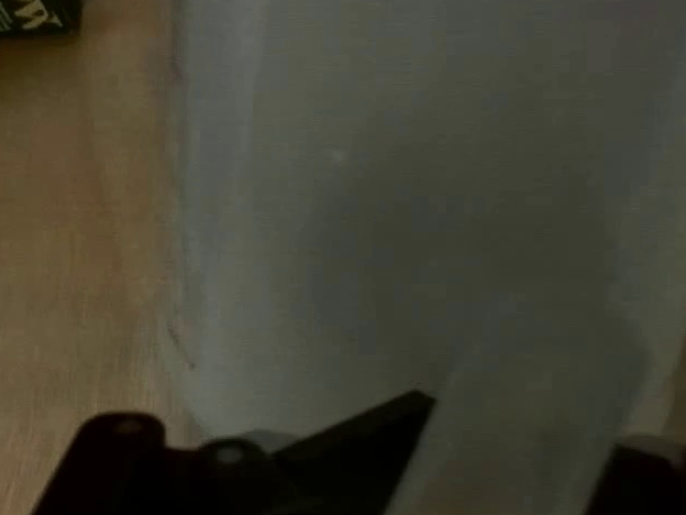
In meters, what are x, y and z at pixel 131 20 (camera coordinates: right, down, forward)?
(-0.098, -0.109, 0.371)

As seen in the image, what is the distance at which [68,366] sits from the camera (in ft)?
1.051

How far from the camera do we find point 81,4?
36.3 cm

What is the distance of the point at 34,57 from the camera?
366mm

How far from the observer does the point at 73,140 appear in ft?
1.157

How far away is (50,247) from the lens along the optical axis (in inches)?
13.30

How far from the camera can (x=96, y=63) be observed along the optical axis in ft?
1.195

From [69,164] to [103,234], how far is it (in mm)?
38

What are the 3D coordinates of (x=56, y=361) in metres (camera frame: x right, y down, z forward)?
(-0.118, 0.043, 0.321)

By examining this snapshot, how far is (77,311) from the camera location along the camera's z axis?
328mm

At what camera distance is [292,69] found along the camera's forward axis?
0.252 metres

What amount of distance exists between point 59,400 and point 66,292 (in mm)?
46

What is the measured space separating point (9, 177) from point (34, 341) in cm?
7.7
